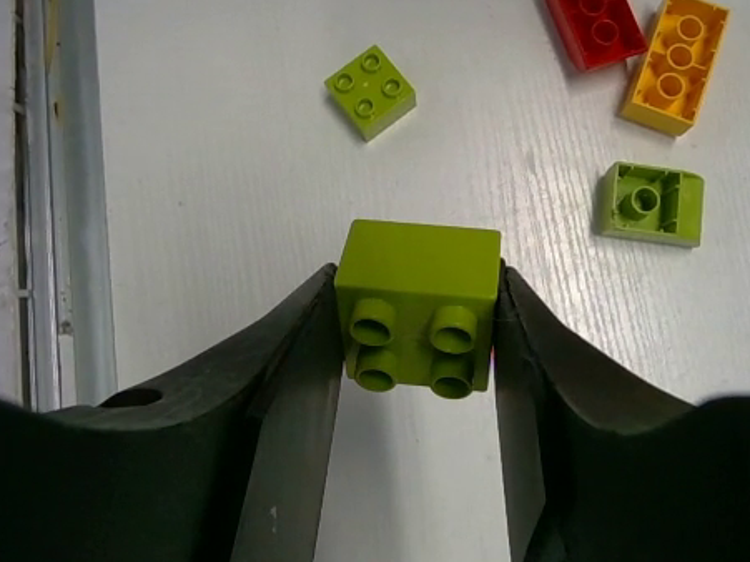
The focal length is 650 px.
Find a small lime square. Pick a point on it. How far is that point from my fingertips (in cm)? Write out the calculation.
Where the fingertips would meet: at (420, 282), depth ≈ 14.9 cm
Small lime square: at (373, 92), depth ≈ 30.9 cm
Ahead = object depth - fingertip depth = 30.9 - 14.9 = 16.0 cm
Right of the fingertips ≈ -2.9 cm
Down from the fingertips ≈ -7.2 cm
Straight-line distance = √(ahead² + right² + down²) = √(16.0² + (-2.9)² + (-7.2)²) = 17.8 cm
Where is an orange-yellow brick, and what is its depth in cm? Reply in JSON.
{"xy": [675, 60], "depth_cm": 32.3}
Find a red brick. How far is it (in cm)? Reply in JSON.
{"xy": [594, 4], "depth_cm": 32.3}
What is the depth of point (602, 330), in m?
0.307
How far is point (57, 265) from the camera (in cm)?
32.7
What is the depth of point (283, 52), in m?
0.333
